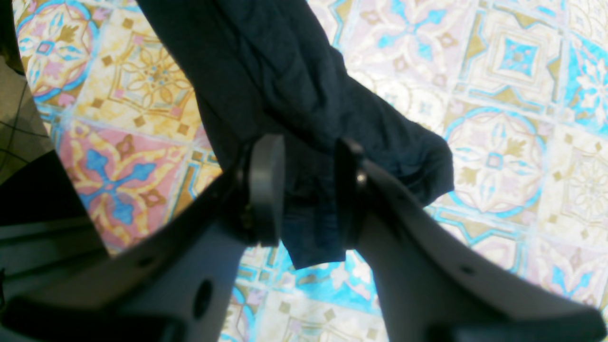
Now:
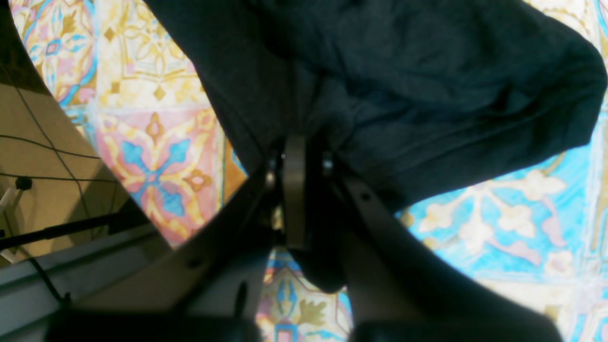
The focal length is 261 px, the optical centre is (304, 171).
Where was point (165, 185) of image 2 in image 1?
[121, 195]
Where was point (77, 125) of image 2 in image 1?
[45, 122]
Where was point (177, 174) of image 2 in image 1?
[135, 189]
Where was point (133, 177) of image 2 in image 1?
[90, 181]
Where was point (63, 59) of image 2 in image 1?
[53, 62]
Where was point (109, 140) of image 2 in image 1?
[76, 144]
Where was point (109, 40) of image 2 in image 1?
[105, 64]
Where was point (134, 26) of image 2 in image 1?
[134, 64]
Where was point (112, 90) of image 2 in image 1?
[93, 104]
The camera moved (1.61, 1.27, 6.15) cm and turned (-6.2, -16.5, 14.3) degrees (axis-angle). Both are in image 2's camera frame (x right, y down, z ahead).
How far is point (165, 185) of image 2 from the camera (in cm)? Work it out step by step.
Match in image 1: (121, 195)
Lens distortion: small
With the camera's turn undone = (121, 195) rotated by (6.2, 16.5, -14.3) degrees = (223, 195)
Parallax in x = 223 - 165 = 58 px
Pixels from centre = 223 - 304 = -81 px
Depth = (focal length * move right - pixels from centre * move ahead) / parallax = (261 * 1.61 - (-81) * 6.15) / 58 = (420.21 - (-498.15)) / 58 = 918.36 / 58 = 15.8 cm
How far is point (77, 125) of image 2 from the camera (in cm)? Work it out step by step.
Match in image 1: (45, 122)
Lens distortion: small
With the camera's turn undone = (45, 122) rotated by (6.2, 16.5, -14.3) degrees = (155, 151)
Parallax in x = 155 - 77 = 78 px
Pixels from centre = 155 - 304 = -149 px
Depth = (focal length * move right - pixels from centre * move ahead) / parallax = (261 * 1.61 - (-149) * 6.15) / 78 = (420.21 - (-916.35)) / 78 = 1336.56 / 78 = 17.1 cm
